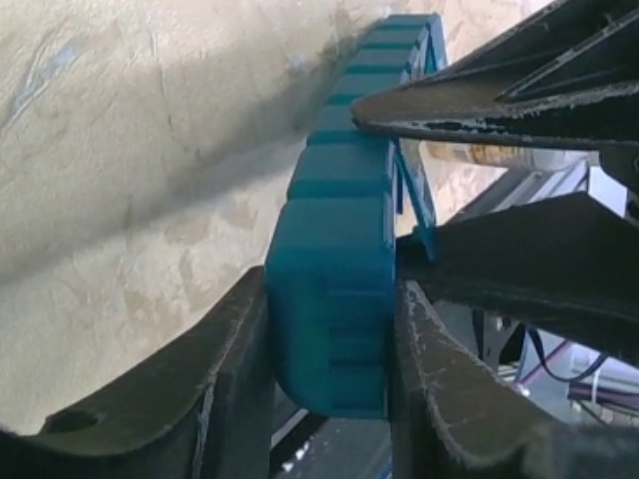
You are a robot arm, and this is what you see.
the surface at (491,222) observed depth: 199 mm
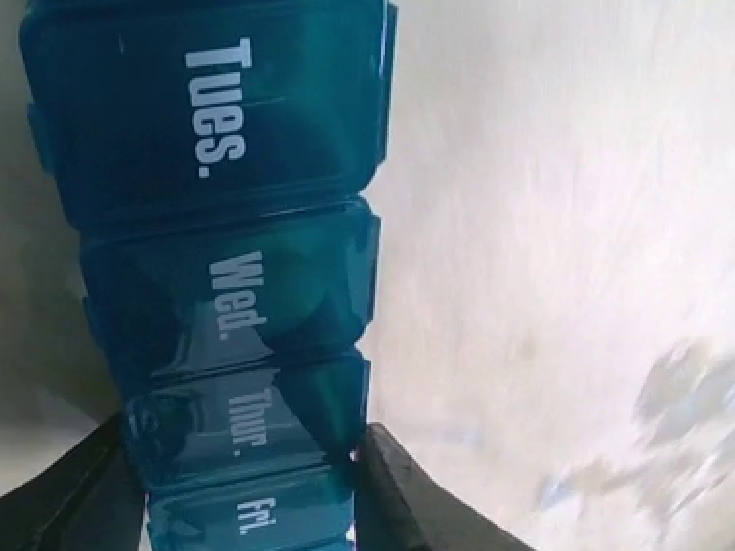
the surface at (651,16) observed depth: 137 mm
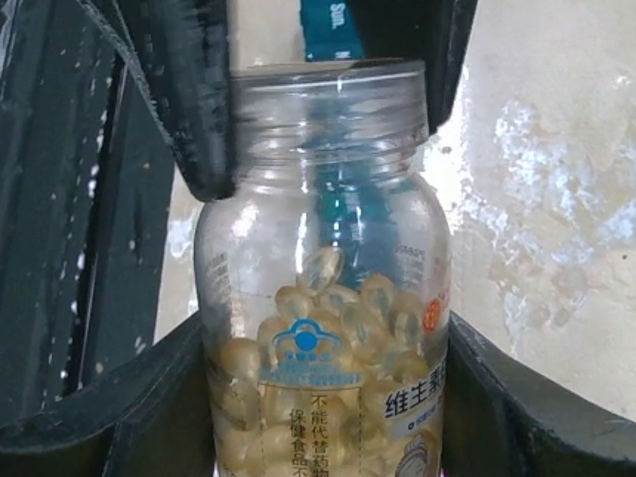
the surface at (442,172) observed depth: 310 mm
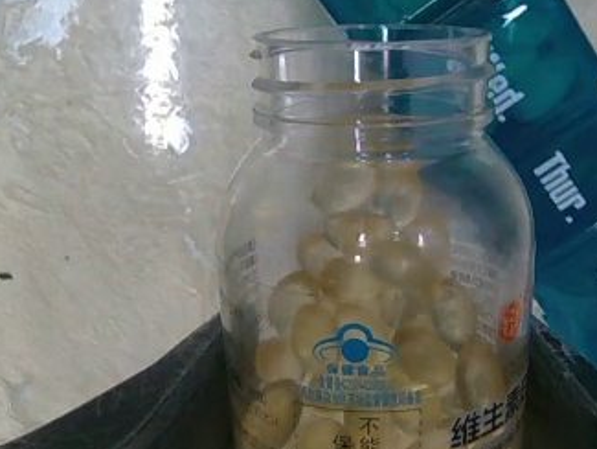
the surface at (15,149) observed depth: 183 mm
